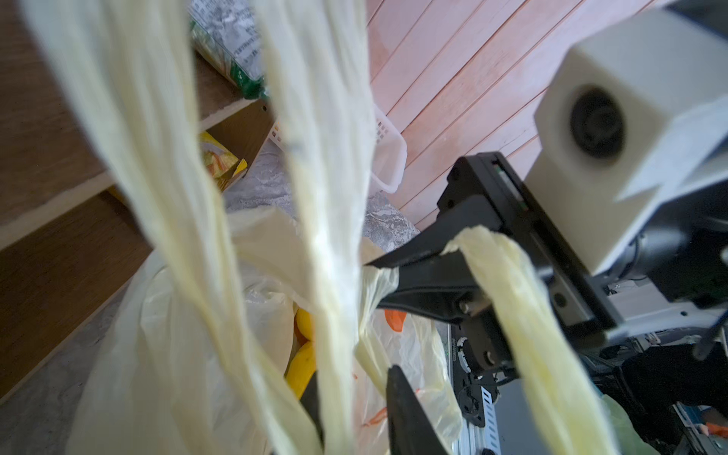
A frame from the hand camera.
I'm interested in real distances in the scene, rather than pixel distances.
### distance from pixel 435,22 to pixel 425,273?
0.536 m

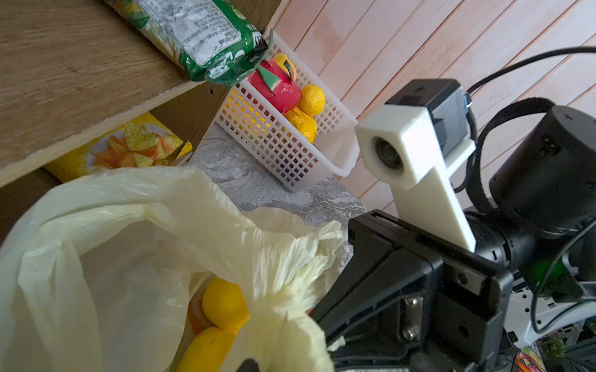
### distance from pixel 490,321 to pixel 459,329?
0.019 m

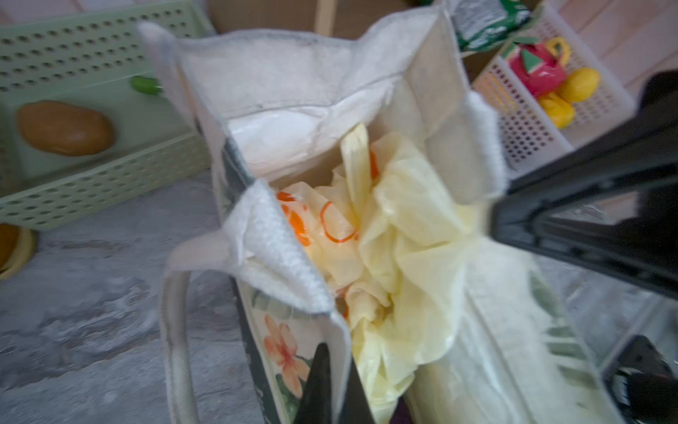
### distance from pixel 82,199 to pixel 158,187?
0.075 m

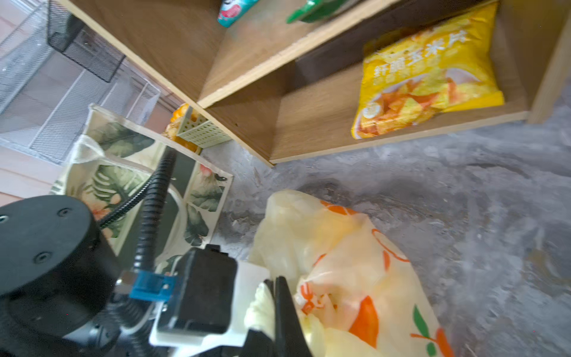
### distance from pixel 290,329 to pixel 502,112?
0.259 m

